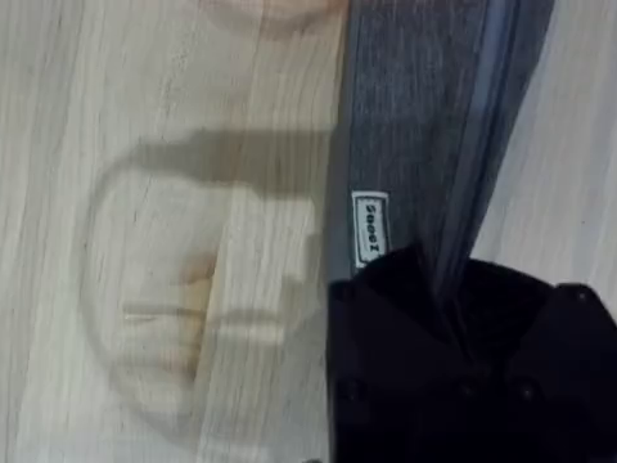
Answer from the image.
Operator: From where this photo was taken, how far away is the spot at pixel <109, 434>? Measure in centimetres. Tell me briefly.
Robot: The spot at pixel <109, 434> lies at roughly 26.5 cm from the camera.
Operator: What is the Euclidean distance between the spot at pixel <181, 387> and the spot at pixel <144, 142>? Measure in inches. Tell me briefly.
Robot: From the spot at pixel <181, 387> to the spot at pixel <144, 142> it is 5.4 in.
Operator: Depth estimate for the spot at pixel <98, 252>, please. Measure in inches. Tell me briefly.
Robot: The spot at pixel <98, 252> has a depth from the camera of 10.2 in.
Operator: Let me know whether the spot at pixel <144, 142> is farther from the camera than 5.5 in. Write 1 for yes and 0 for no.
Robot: 1
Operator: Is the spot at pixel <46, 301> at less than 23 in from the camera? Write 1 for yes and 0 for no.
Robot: 1
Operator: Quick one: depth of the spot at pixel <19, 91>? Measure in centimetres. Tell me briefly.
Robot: The depth of the spot at pixel <19, 91> is 25.3 cm.
